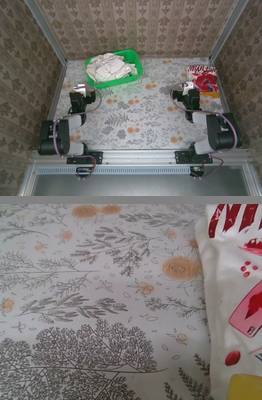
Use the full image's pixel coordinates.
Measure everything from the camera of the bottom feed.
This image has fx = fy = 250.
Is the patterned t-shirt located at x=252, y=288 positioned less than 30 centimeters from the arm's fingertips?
yes
